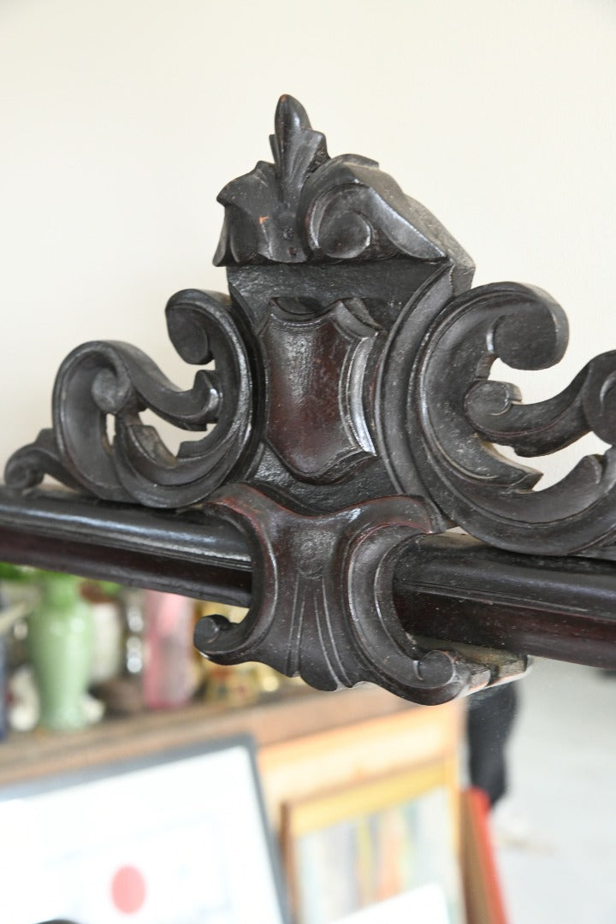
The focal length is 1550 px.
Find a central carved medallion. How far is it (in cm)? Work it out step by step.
Position in the image: (318, 390)
Endpoints: (318, 316), (318, 481)
Span in pixels = 481 − 316 = 165 px
Physical span ≈ 8.8 cm
Depth = focal length × physical span ÷ span in pixels = 1550 × 8.8 ÷ 165 = 82.7 cm
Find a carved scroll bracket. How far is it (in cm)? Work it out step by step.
Position in the image: (334, 601)
Endpoints: (206, 509), (472, 690)
Span in pixels = √((472 − 206)² + (690 − 509)²) = 322 px
Physical span ≈ 17.2 cm
Depth = focal length × physical span ÷ span in pixels = 1550 × 17.2 ÷ 322 = 82.8 cm
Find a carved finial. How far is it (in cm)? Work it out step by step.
Position in the image: (323, 207)
Endpoints: (223, 188), (467, 257)
Span in pixels = √((467 − 223)² + (257 − 188)²) = 254 px
Physical span ≈ 13.1 cm
Depth = focal length × physical span ÷ span in pixels = 1550 × 13.1 ÷ 254 = 79.9 cm
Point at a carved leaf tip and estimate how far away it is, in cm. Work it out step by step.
Position in the image: (295, 145)
Endpoints: (289, 94), (298, 195)
Span in pixels = √((298 − 289)² + (195 − 94)²) = 101 px
Physical span ≈ 5.3 cm
Depth = focal length × physical span ÷ span in pixels = 1550 × 5.3 ÷ 101 = 81.3 cm
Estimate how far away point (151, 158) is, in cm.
111.6
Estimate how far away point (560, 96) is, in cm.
83.7
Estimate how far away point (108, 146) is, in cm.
114.3
